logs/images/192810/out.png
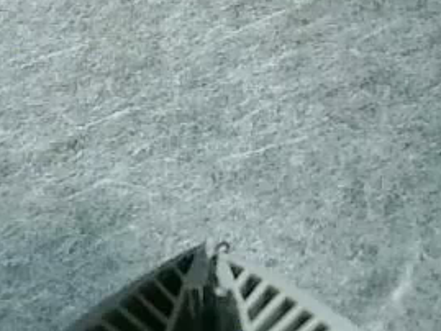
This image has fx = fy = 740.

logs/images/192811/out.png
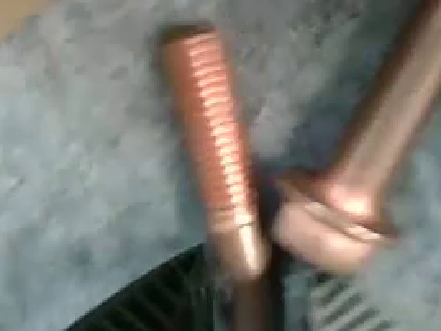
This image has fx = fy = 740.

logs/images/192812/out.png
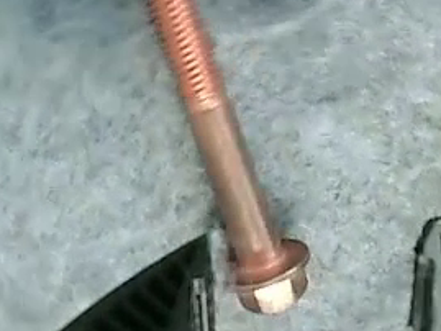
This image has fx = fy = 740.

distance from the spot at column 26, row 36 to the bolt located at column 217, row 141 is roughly 5 cm
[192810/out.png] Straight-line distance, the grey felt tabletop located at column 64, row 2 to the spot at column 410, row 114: 10 cm.
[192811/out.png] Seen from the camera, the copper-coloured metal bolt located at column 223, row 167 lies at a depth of 12 cm.
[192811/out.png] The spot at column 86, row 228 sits 13 cm from the camera.
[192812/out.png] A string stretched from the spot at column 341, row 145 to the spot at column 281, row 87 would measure 2 cm.
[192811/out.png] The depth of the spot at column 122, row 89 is 12 cm.
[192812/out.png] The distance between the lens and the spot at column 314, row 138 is 17 cm.
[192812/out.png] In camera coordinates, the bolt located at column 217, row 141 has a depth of 16 cm.
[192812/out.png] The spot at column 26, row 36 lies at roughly 16 cm from the camera.
